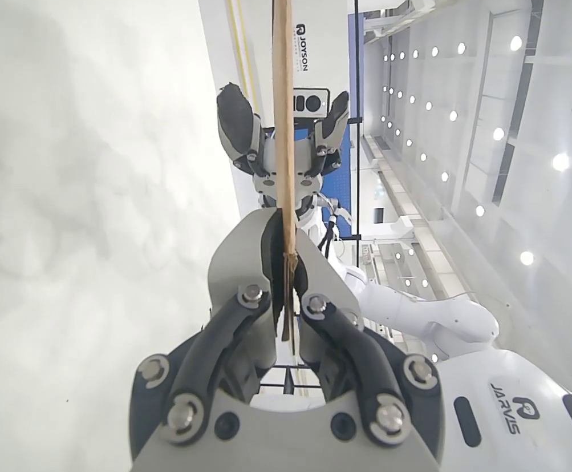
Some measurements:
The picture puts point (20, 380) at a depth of 0.21 m.
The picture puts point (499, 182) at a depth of 4.35 m.
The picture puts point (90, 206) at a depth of 0.29 m.
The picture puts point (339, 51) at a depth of 2.54 m.
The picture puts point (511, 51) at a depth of 3.78 m.
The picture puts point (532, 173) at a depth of 3.71 m.
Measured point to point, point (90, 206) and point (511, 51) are 5.72 m apart.
